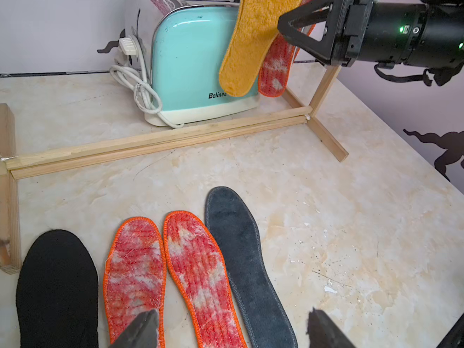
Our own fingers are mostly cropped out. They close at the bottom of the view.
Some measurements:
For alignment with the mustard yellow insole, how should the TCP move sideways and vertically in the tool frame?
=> Right by 2.0in / up by 6.1in.
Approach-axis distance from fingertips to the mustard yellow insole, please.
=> 13.1in.
